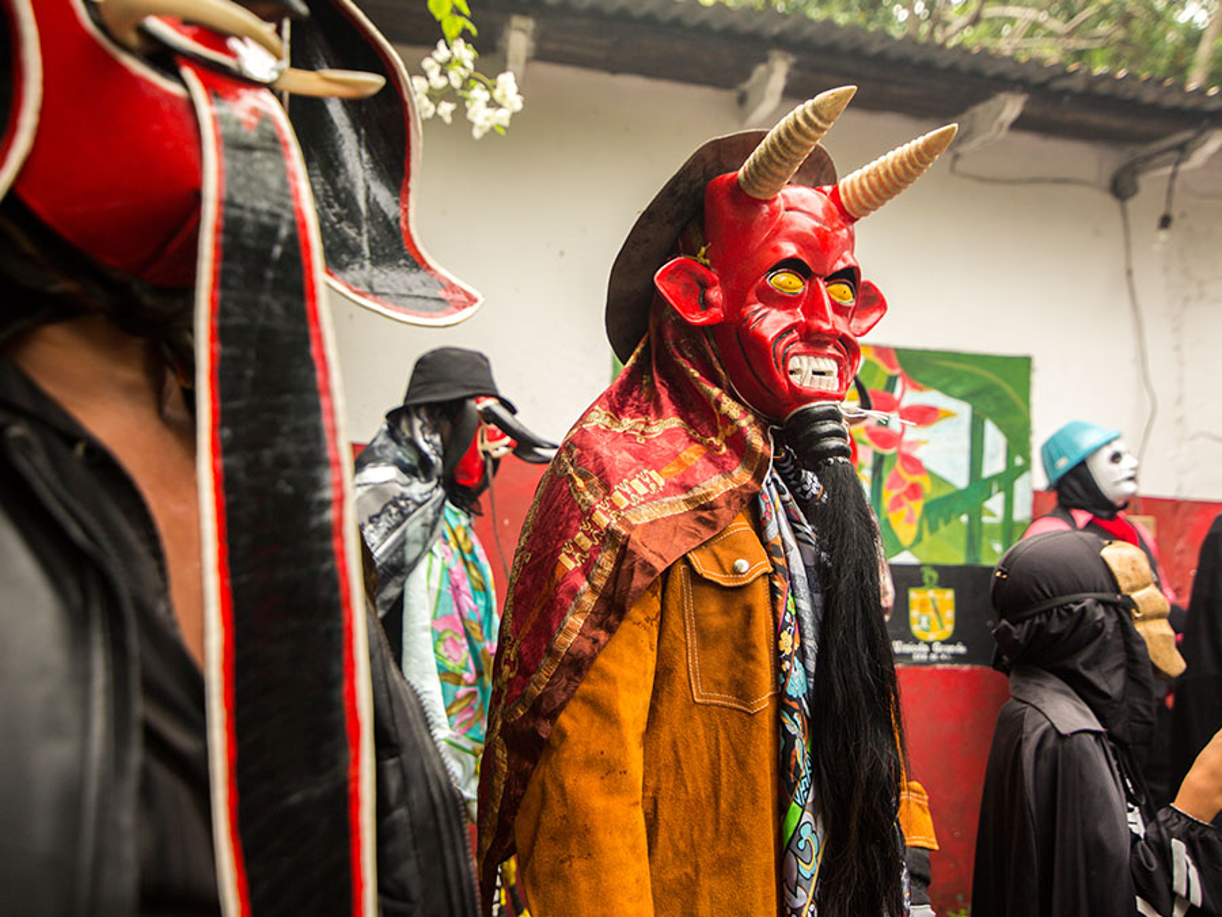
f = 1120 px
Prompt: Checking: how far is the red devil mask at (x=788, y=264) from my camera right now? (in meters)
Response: ~1.43m

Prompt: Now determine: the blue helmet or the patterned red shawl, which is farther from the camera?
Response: the blue helmet

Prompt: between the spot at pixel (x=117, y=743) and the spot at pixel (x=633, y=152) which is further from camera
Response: the spot at pixel (x=633, y=152)

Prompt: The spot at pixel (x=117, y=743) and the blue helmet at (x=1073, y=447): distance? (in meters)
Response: ~2.52m

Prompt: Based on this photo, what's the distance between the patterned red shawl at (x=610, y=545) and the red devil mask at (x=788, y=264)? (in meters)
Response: ~0.43m

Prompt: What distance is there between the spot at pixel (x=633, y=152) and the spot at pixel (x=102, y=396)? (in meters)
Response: ~2.11m

